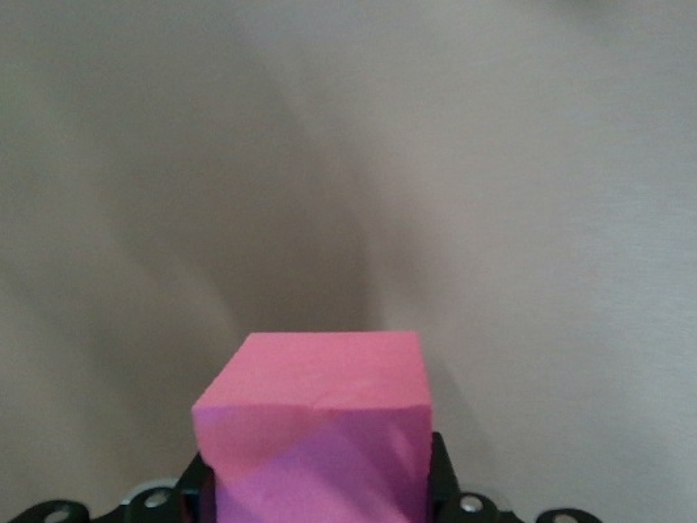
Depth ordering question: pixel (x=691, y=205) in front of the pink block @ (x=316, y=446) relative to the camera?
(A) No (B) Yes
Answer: (A) No
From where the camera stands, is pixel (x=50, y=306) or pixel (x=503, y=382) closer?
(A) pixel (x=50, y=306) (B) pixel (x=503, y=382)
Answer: (B) pixel (x=503, y=382)
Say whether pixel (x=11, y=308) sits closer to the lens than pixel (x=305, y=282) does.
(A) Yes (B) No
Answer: (B) No
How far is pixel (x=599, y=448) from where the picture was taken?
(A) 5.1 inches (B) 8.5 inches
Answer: (B) 8.5 inches
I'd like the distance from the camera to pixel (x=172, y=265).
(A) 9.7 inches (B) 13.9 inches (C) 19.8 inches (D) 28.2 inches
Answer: (A) 9.7 inches
